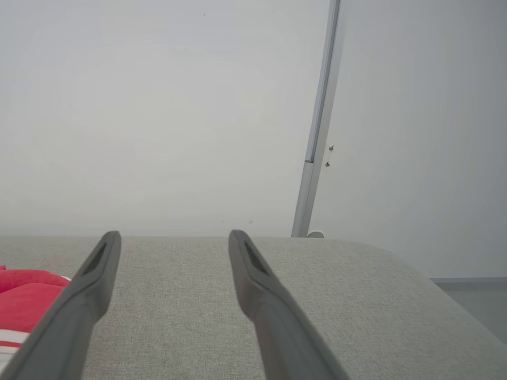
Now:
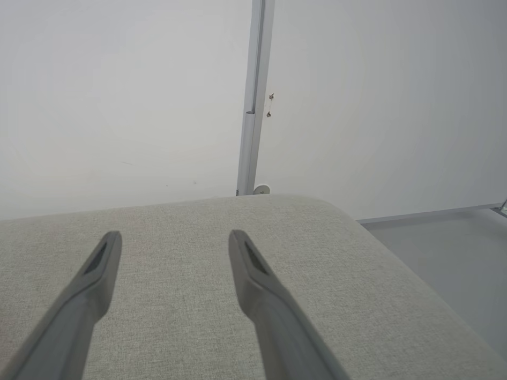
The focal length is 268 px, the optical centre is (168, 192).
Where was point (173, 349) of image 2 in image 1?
[249, 365]
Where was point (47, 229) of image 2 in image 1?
[122, 246]
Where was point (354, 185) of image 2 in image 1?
[416, 241]
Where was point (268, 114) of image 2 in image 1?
[326, 164]
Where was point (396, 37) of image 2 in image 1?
[458, 98]
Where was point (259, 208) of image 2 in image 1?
[322, 250]
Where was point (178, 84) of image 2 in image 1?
[244, 130]
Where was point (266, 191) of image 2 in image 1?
[320, 236]
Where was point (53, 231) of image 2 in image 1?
[127, 249]
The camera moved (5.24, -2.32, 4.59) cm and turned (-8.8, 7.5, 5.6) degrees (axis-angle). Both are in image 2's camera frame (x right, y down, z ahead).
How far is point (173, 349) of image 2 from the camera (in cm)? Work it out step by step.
In image 1: (249, 365)
Lens distortion: small
Corrected for the turn = (249, 365) rotated by (8.8, -7.5, -5.6) degrees = (220, 301)
Disparity in y = 301 - 349 = -48 px
Pixels from centre = 301 - 192 = 109 px
Depth = (focal length × move down - pixels from centre × move ahead) / disparity = (268 × (-2.32) - 109 × 4.59) / (-48) = (-621.76 - 500.31) / (-48) = -1122.07 / (-48) = 23.4 cm
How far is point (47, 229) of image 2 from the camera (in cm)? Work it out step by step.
In image 1: (122, 246)
Lens distortion: small
Corrected for the turn = (122, 246) rotated by (8.8, -7.5, -5.6) degrees = (90, 211)
Disparity in x = 90 - 47 = 43 px
Pixels from centre = 90 - 168 = -78 px
Depth = (focal length × move right - pixels from centre × move ahead) / disparity = (268 × 5.24 - (-78) × 4.59) / 43 = (1404.32 - (-358.02)) / 43 = 1762.34 / 43 = 41.0 cm
